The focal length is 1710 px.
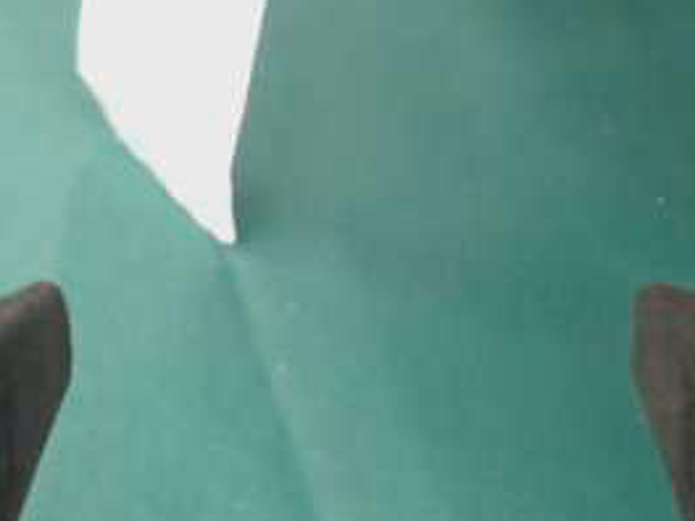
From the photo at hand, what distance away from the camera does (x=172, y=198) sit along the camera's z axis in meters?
0.40

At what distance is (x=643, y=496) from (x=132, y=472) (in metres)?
0.10

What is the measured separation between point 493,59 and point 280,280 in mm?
97

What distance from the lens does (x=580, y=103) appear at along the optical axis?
0.43 metres

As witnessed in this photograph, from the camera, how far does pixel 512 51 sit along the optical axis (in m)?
0.45

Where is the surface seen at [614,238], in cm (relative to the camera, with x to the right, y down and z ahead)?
(6.3, -0.5, 40.1)

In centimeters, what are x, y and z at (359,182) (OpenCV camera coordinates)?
(0.3, -1.9, 41.0)

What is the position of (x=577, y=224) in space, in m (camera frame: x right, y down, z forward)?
(0.054, -0.008, 0.403)

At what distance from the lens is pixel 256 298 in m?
0.38

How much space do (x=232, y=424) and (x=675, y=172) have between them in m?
0.13

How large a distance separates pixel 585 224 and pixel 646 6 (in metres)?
0.09

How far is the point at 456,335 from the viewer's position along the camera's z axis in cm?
37.7

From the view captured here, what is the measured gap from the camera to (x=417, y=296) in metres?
0.38

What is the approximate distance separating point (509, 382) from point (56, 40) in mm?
156

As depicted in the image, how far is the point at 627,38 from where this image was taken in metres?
0.45

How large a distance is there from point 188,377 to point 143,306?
0.02 meters

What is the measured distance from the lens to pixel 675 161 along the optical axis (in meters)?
0.42

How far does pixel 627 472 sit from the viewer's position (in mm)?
353
